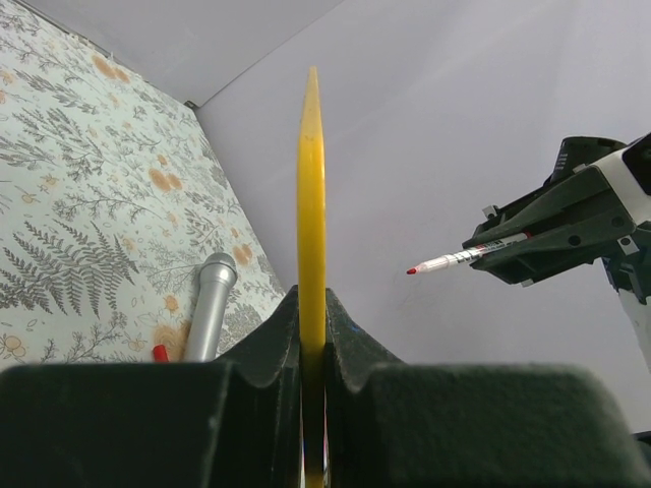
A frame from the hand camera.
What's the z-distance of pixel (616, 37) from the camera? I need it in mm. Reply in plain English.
Pixel (616, 37) is at a depth of 668 millimetres.
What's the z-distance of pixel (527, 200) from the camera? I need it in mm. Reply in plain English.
Pixel (527, 200) is at a depth of 342 millimetres.
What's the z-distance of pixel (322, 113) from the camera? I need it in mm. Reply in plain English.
Pixel (322, 113) is at a depth of 817 millimetres.
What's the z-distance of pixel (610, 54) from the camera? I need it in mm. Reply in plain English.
Pixel (610, 54) is at a depth of 669 millimetres.
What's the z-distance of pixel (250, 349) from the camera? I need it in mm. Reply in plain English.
Pixel (250, 349) is at a depth of 86 millimetres.
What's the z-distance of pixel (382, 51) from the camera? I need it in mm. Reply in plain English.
Pixel (382, 51) is at a depth of 785 millimetres.
